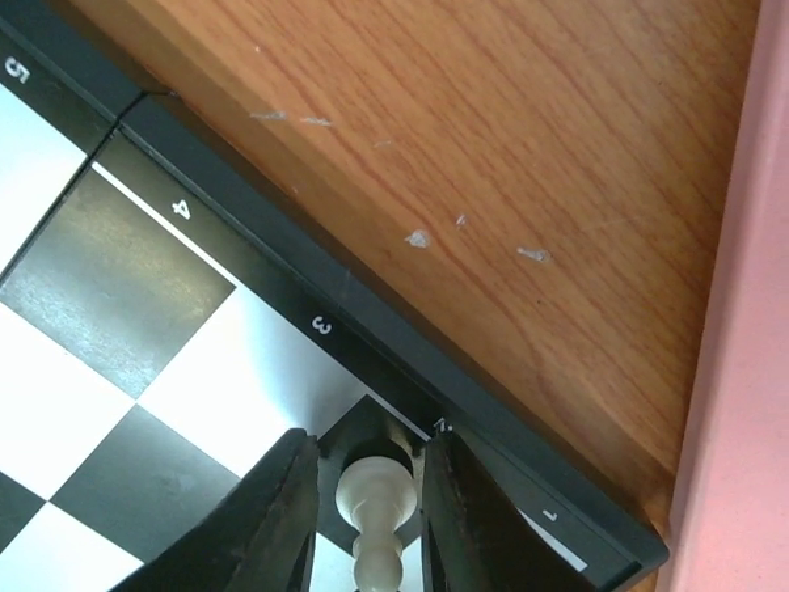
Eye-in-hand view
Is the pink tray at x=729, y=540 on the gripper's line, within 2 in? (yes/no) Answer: No.
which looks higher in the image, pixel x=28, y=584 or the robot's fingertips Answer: The robot's fingertips are higher in the image.
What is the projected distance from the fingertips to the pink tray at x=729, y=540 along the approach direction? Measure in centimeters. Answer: 1.5 cm or so.
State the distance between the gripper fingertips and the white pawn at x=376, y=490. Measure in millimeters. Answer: 6 mm, roughly.
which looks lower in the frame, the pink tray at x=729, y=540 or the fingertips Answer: The pink tray at x=729, y=540 is lower in the frame.
